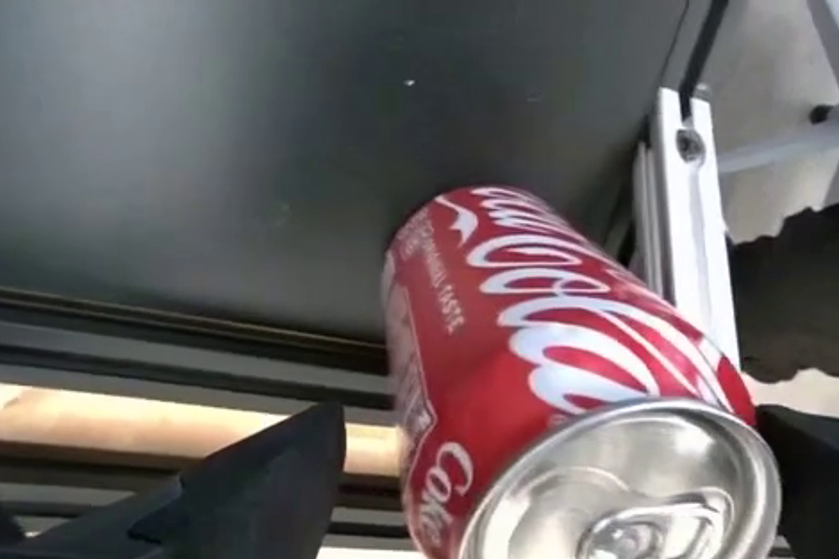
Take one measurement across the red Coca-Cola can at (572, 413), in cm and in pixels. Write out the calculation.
True size ≈ 5.6 cm
Endpoints: (405, 429), (748, 397)
Apparent size = √((748 − 405)² + (429 − 397)²) = 344 px
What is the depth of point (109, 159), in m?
0.160
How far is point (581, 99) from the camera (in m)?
0.177
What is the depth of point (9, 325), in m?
0.164
